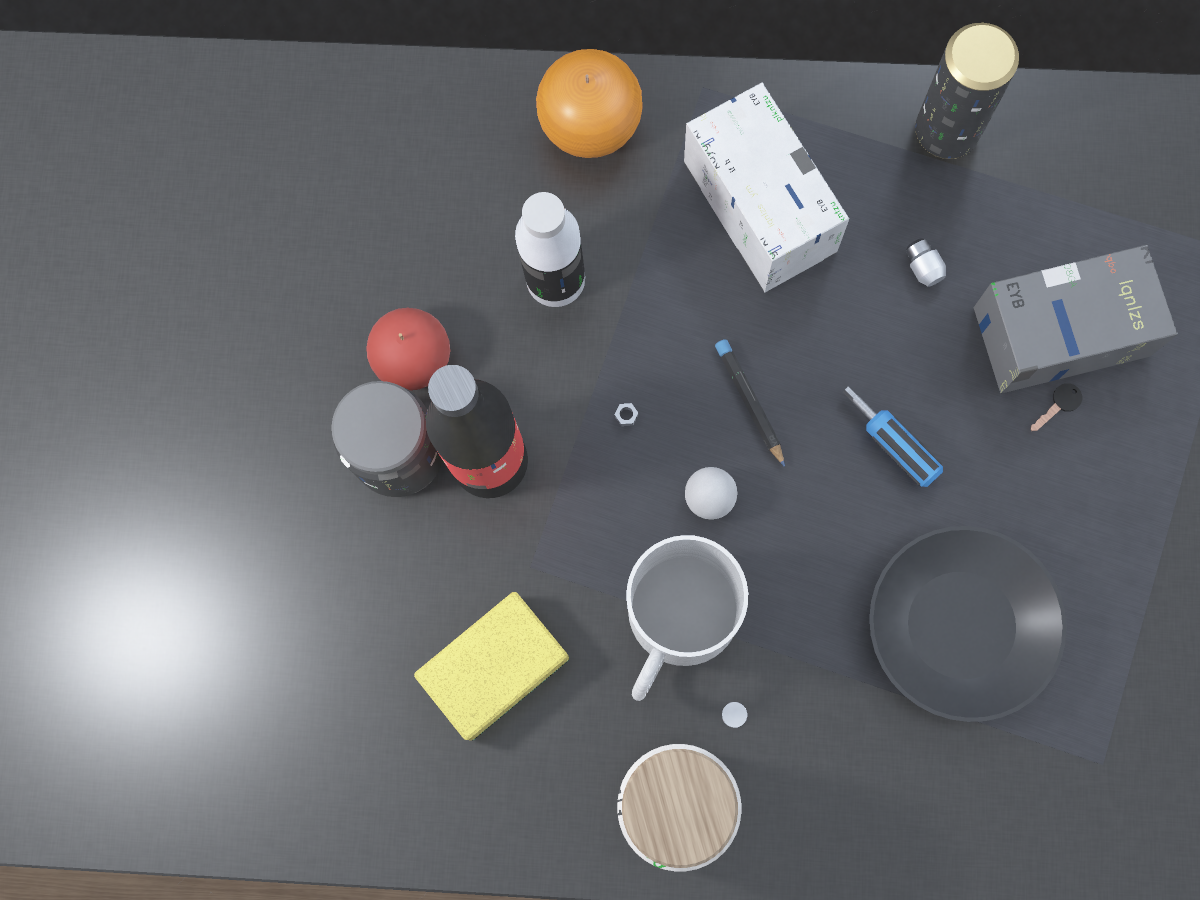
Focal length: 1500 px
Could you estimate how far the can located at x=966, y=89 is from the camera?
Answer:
The camera is 1090mm from the can located at x=966, y=89.
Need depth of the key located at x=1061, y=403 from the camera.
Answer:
The camera is 1165mm from the key located at x=1061, y=403.
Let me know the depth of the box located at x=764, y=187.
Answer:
That's 1130mm.
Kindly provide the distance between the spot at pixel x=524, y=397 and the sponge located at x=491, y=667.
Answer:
Looks like 217mm.
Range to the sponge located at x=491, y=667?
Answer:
1104mm.
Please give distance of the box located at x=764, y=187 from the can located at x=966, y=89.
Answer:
About 161mm.
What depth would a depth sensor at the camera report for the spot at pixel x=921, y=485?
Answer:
The camera is 1145mm from the spot at pixel x=921, y=485.
